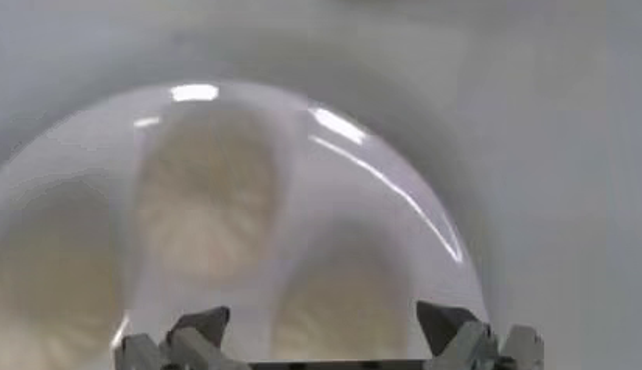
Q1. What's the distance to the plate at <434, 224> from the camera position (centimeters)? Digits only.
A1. 30.9

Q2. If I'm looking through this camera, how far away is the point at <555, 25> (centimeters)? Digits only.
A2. 35.3

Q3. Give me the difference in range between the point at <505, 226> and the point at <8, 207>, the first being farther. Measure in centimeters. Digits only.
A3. 5.9

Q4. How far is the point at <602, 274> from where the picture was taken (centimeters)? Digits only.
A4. 33.6

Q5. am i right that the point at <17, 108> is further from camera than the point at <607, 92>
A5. no

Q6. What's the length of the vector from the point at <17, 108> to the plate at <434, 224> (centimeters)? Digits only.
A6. 25.4

